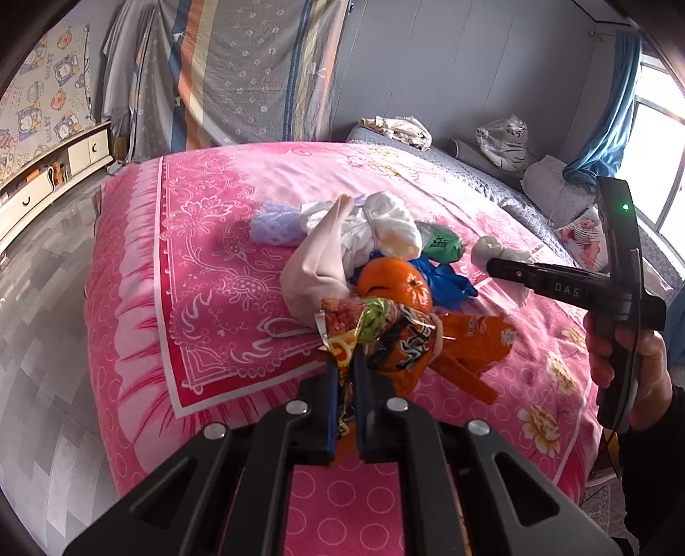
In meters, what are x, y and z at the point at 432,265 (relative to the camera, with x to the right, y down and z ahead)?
(0.079, -0.022, 0.223)

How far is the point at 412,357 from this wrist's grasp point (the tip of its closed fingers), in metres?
0.037

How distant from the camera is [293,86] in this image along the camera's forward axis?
129.4cm

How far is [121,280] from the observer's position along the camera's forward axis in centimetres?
16.1

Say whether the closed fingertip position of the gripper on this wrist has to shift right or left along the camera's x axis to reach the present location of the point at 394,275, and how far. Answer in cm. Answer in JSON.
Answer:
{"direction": "right", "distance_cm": 3.3}

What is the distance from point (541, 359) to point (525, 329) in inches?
1.54

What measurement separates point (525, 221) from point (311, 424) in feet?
4.736

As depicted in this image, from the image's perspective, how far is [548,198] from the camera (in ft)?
4.810

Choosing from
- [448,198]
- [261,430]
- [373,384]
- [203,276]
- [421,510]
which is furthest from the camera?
[448,198]

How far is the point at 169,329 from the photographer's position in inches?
5.72

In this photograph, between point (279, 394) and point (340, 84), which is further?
point (340, 84)

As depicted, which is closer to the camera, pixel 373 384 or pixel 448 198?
pixel 373 384

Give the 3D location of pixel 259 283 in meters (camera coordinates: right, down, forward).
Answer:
(-0.063, -0.006, 0.194)

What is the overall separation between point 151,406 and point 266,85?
1.871 m

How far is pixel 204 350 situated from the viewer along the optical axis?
5.66 inches

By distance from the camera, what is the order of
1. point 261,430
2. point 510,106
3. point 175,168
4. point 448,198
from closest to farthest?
point 261,430, point 175,168, point 448,198, point 510,106

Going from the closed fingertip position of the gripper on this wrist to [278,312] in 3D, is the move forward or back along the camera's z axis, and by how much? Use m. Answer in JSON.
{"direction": "forward", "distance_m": 0.049}

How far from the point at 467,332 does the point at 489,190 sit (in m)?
1.495

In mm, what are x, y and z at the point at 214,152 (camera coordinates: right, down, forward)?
(-236, -254, 395)

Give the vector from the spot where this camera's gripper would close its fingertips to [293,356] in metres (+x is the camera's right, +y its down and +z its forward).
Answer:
(-0.030, 0.006, 0.027)

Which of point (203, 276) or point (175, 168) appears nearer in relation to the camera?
point (203, 276)

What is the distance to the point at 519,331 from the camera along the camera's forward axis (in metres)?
0.218

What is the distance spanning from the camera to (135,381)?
0.114 meters

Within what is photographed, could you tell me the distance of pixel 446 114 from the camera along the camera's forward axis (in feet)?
5.687

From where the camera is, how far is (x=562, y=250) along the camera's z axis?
0.958 metres

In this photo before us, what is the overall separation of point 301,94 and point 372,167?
1.372m

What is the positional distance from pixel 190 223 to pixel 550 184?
2306 millimetres
